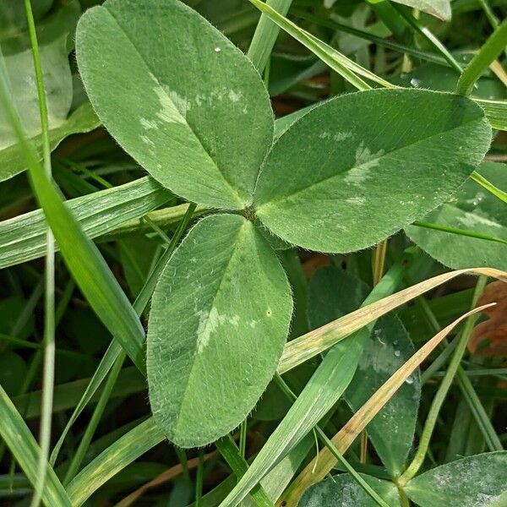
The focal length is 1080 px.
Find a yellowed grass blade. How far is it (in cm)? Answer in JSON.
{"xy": [365, 415], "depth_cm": 13.8}
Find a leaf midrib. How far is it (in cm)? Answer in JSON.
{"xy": [367, 162], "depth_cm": 12.9}
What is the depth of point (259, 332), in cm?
12.4
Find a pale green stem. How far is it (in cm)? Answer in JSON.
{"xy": [443, 389], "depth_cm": 15.0}
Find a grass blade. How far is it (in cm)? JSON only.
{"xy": [113, 346], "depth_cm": 13.4}
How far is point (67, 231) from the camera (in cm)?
12.1
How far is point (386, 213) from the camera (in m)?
0.13
